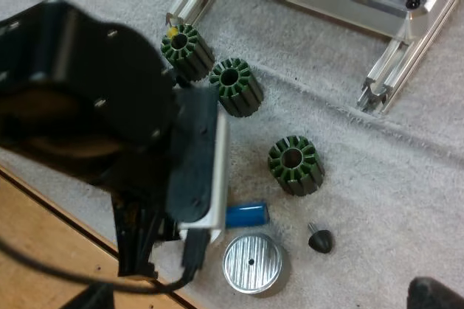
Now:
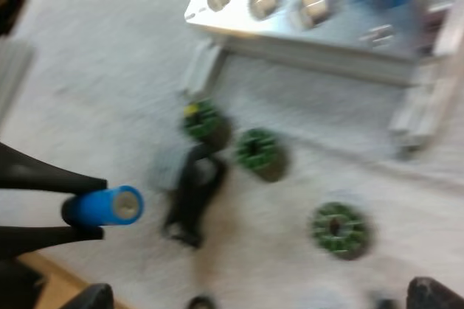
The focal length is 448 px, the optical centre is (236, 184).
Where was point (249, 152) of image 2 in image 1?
[223, 81]
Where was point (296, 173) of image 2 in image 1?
[264, 110]
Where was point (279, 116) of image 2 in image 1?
[259, 54]
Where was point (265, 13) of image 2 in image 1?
out of view
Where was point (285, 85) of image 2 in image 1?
[270, 24]
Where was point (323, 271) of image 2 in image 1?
[272, 201]
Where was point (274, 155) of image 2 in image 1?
[245, 86]
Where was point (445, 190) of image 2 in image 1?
[398, 142]
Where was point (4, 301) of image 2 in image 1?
out of view
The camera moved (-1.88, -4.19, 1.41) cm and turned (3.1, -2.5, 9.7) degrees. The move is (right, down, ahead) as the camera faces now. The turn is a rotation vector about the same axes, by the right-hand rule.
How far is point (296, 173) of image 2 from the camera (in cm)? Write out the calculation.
In image 1: (264, 110)
Lens distortion: small
Corrected for the turn = (264, 110) rotated by (-3.1, 2.5, -9.7) degrees = (273, 129)
Disparity in y = 129 − 173 = -44 px
Pixels from centre = 129 − 184 = -55 px
Depth = (focal length × move down − pixels from centre × move ahead) ÷ disparity = (448 × (-4.19) − (-55) × 1.41) ÷ (-44) = (-1877.12 − (-77.55)) ÷ (-44) = -1799.57 ÷ (-44) = 40.9 cm
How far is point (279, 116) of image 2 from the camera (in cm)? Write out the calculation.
In image 1: (259, 54)
Lens distortion: small
Corrected for the turn = (259, 54) rotated by (-3.1, 2.5, -9.7) degrees = (258, 76)
Disparity in y = 76 − 116 = -40 px
Pixels from centre = 76 − 184 = -108 px
Depth = (focal length × move down − pixels from centre × move ahead) ÷ disparity = (448 × (-4.19) − (-108) × 1.41) ÷ (-40) = (-1877.12 − (-152.28)) ÷ (-40) = -1724.84 ÷ (-40) = 43.1 cm
